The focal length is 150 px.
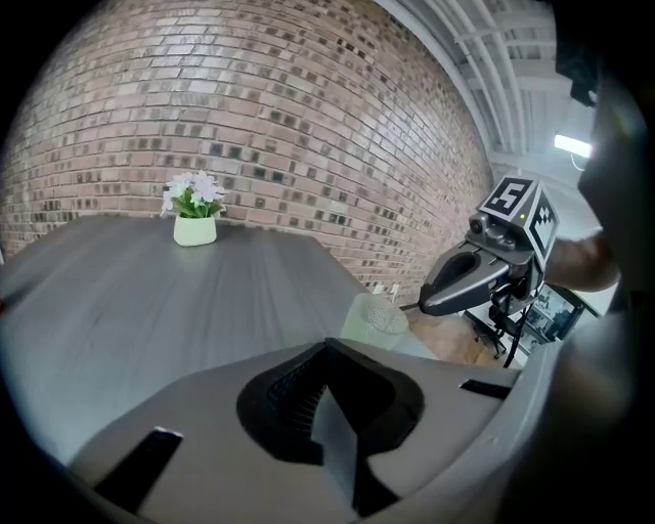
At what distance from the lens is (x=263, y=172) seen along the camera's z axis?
0.551m

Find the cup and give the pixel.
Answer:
(373, 321)

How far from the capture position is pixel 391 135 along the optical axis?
27.02 inches

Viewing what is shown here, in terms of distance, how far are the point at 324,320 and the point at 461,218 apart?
84.21 inches

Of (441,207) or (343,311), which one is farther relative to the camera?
(441,207)

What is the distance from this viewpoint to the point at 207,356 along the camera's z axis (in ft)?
0.473

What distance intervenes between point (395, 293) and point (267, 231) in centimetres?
135.4

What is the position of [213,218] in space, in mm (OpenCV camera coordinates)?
(-341, -126, 395)

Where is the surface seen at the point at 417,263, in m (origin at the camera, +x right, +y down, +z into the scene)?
(0.897, 0.033, 1.409)

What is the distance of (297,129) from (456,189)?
5.236 ft

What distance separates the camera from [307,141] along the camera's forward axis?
55.8cm

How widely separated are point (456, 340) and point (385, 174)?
2.221 meters

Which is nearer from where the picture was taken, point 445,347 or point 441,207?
point 441,207

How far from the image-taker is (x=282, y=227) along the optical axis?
698 mm

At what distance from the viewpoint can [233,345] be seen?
0.174 m

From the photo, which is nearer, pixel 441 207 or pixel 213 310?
pixel 213 310

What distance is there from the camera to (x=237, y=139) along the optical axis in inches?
17.59

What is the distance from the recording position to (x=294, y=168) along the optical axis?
593 millimetres
